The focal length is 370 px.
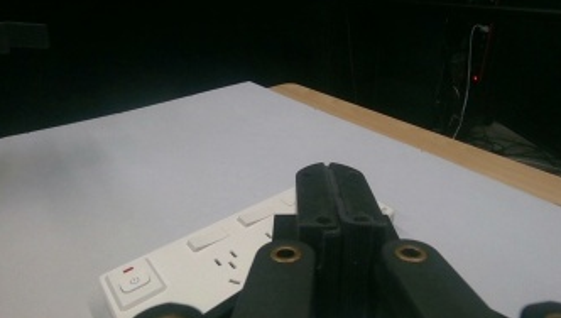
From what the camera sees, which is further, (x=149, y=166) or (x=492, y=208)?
(x=149, y=166)

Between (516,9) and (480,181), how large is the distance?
965 mm

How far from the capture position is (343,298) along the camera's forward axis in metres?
0.075

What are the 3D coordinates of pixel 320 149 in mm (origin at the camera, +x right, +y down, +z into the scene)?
(51, -12, 469)

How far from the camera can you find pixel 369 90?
161.1 centimetres

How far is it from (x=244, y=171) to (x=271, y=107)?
0.703 ft

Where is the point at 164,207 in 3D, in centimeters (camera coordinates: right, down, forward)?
(-11.4, 4.8, 36.4)

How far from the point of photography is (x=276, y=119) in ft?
1.852

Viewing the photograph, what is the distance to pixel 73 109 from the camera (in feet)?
2.206

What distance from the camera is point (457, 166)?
16.59 inches

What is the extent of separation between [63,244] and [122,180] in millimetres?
108

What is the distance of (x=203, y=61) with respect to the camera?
870 millimetres

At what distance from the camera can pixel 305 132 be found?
518mm

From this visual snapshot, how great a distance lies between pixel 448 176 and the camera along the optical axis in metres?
0.401

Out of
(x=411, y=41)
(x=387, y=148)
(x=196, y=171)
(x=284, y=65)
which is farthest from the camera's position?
(x=411, y=41)

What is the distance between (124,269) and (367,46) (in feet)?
4.644

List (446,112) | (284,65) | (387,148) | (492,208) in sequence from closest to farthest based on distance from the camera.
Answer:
1. (492,208)
2. (387,148)
3. (284,65)
4. (446,112)

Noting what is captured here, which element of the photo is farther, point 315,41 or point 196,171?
point 315,41

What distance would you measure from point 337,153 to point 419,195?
0.122 metres

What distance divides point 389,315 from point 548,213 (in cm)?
35.7

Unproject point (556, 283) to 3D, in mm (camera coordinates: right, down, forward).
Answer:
(204, 92, 262)

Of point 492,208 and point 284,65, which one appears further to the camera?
point 284,65

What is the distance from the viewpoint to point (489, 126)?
6.936 feet
